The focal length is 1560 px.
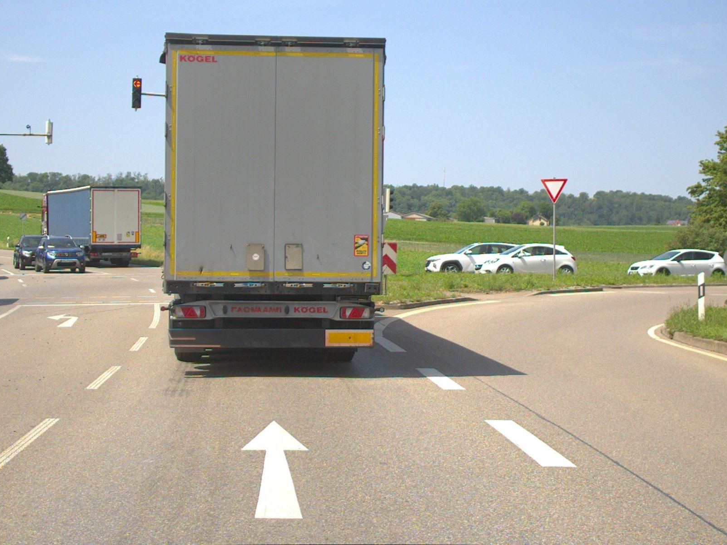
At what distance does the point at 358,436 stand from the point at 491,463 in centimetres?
181

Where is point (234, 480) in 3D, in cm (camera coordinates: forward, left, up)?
(1023, 85, -136)

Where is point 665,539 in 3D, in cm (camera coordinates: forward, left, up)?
(848, -164, -144)

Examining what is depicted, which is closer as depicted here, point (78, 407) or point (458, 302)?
point (78, 407)

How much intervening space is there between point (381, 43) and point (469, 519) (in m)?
9.49

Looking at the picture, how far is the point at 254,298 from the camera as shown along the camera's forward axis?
21035 mm

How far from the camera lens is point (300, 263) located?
17638 millimetres

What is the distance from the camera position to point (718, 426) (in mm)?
13937

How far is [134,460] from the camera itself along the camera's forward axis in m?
11.2

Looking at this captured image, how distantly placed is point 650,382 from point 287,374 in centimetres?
428

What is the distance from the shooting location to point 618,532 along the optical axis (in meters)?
8.66

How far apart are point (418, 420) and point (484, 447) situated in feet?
6.43

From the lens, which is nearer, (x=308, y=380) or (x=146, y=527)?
(x=146, y=527)

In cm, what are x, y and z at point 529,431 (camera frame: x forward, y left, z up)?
(1318, -140, -134)

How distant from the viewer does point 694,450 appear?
39.9 ft

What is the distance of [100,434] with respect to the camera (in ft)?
41.4

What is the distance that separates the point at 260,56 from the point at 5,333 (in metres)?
10.5

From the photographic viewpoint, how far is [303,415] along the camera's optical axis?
1428 centimetres

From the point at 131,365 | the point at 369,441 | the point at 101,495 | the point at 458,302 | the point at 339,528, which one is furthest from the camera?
the point at 458,302

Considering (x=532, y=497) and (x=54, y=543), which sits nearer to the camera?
(x=54, y=543)

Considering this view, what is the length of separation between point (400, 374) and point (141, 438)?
6.90 m

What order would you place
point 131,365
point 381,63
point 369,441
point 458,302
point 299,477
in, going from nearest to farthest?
point 299,477 < point 369,441 < point 381,63 < point 131,365 < point 458,302

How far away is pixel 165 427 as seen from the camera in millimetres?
13275
